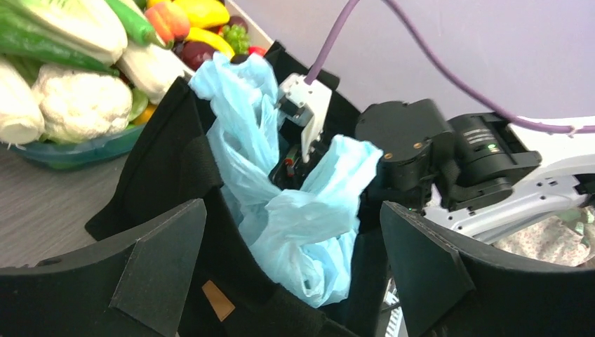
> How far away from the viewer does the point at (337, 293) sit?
23.9 cm
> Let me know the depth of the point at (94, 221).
38.7 cm
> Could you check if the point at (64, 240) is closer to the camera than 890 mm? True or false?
True
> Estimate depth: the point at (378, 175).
23.9 cm
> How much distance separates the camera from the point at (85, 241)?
37.5 cm
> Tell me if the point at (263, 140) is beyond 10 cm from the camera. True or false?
True
